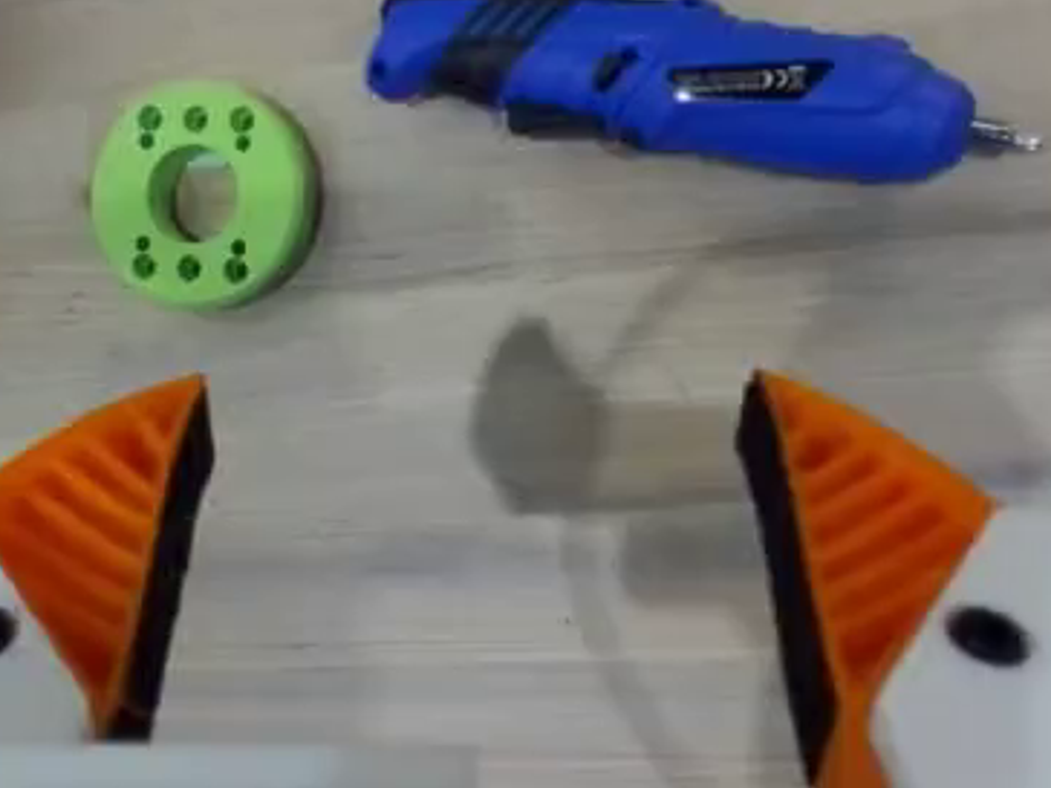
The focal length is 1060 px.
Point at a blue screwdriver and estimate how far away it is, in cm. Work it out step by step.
Location: (656, 76)
Edge pixels: (381, 31), (976, 115)
Apparent size = sqrt((976 - 381)^2 + (115 - 31)^2) = 601 px
Physical size: about 19.7 cm
Distance = focal length * physical size / apparent size = 1060 * 19.7 / 601 = 34.7 cm
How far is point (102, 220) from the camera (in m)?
0.413
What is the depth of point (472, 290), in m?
0.402
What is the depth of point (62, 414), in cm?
43.9
